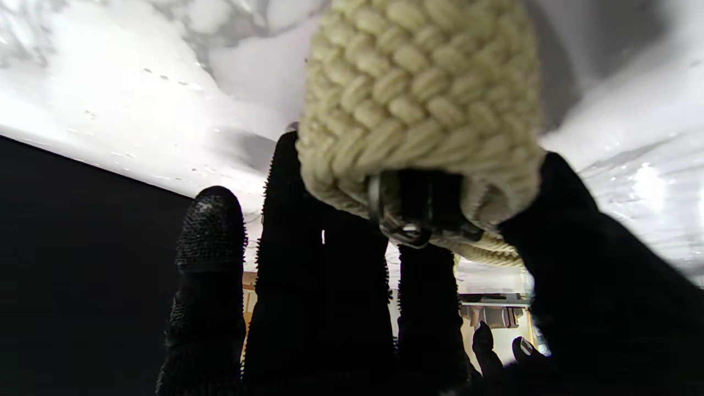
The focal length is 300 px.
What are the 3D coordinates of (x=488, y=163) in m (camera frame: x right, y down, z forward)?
(0.026, -0.007, 0.054)

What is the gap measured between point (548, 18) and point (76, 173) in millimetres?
177

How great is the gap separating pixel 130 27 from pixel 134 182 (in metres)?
0.105

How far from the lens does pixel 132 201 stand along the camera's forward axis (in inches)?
5.83

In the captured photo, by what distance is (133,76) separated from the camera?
8.1 centimetres

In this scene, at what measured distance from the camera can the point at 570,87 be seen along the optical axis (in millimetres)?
80

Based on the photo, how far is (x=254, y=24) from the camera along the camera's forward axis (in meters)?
0.065

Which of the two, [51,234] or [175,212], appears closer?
[51,234]

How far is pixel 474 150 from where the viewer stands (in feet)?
0.175

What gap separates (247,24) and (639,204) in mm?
210

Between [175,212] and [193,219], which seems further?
[175,212]

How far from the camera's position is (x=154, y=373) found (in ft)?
0.472

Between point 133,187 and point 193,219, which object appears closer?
point 193,219

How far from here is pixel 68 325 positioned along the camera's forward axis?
0.122 metres

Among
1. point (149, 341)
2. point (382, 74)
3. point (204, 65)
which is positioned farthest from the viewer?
point (149, 341)

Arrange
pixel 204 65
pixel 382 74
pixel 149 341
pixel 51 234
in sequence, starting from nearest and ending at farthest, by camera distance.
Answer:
pixel 382 74 < pixel 204 65 < pixel 51 234 < pixel 149 341

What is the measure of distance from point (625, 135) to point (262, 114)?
4.78 inches

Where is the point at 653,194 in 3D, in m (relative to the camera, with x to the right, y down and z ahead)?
(0.155, -0.004, 0.148)

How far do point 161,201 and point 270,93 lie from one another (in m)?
0.109

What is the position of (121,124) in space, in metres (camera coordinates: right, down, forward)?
(-0.078, -0.027, 0.104)

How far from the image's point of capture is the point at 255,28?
66 mm

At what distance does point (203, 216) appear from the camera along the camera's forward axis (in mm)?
95

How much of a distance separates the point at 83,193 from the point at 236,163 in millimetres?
71
